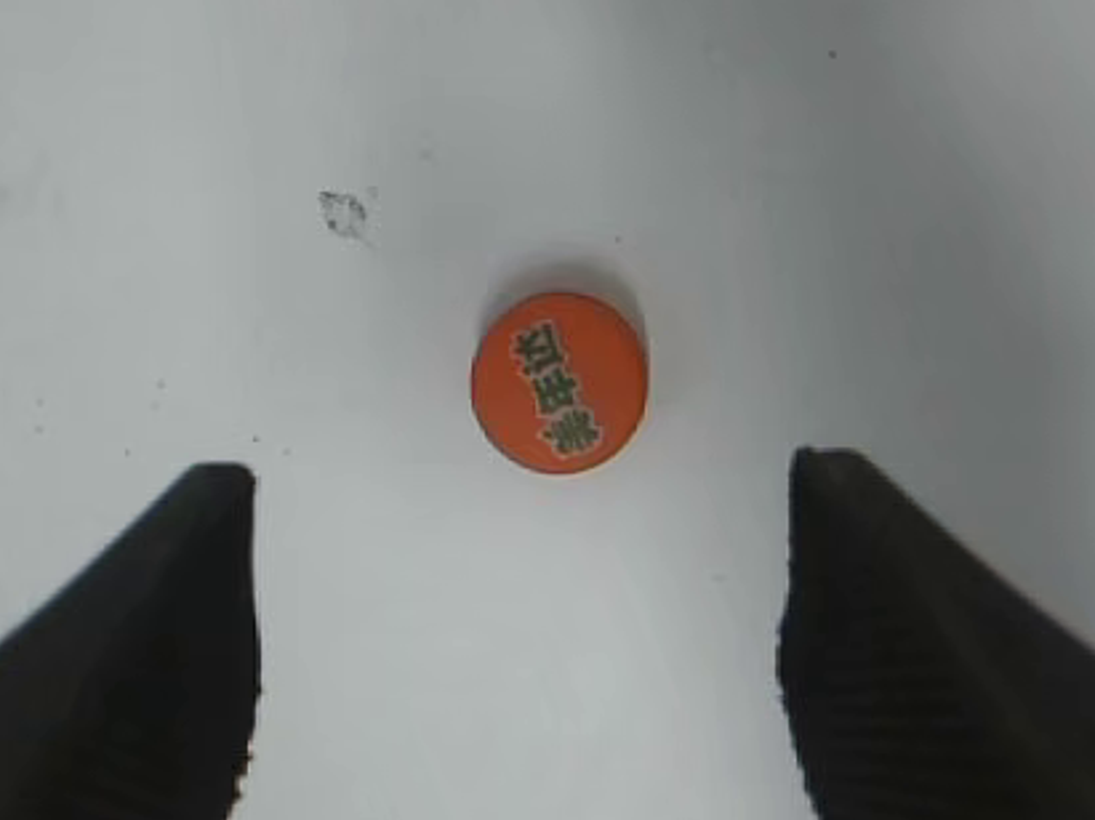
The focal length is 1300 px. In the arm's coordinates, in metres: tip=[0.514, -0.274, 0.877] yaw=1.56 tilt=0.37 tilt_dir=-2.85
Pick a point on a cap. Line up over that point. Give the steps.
Cap: at (558, 374)
Going straight down, the gripper lands at: (574, 416)
Error right in the image ≈ -0.003 m
Error up in the image ≈ 0.006 m
Image right, in the arm's axes = (cos(yaw), sin(yaw)) = (cos(1.56), sin(1.56)) = (0.011, 1.000)
Image up, in the arm's axes = (-sin(yaw), cos(yaw)) = (-1.000, 0.011)
Move = error right × image right + error up × image up = -0.003 × (0.011, 1.000) + 0.006 × (-1.000, 0.011) = (-0.006, -0.003) m
New position = tip + move = (0.514, -0.274) + (-0.006, -0.003) = (0.508, -0.277) m
Length of the move = √((-0.006)² + (-0.003)²) = 0.007 m
Lined up before the move (within 0.02 m)? 0.007 < 0.02, so yes
